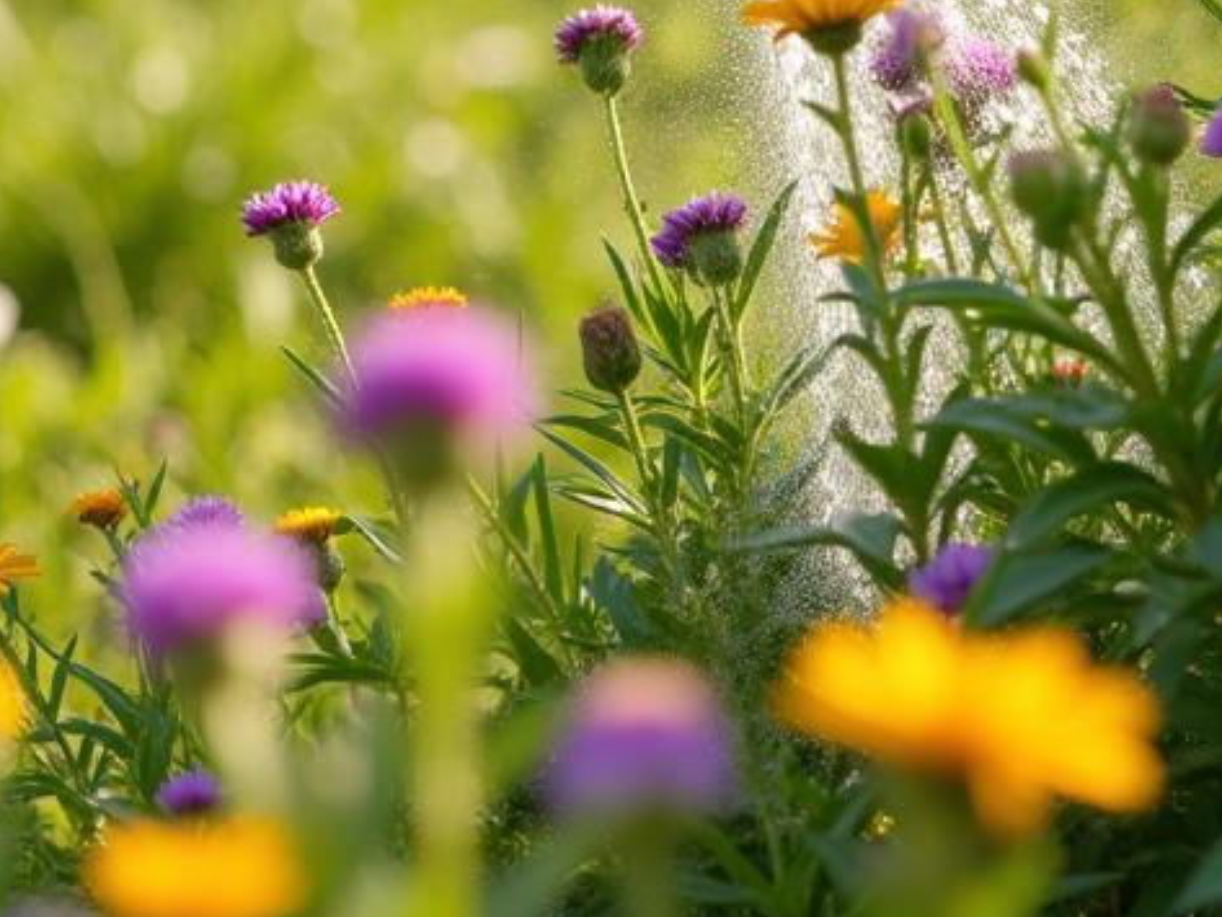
how big is the purple flower @ (x=213, y=587) lengthwise
Options: 7.4 cm | 3.7 cm | 14.8 cm | 1.9 cm
=> 3.7 cm
At what distance from the camera does the purple flower @ (x=213, y=587) appear?
Options: 98.3 cm | 214.3 cm
=> 98.3 cm
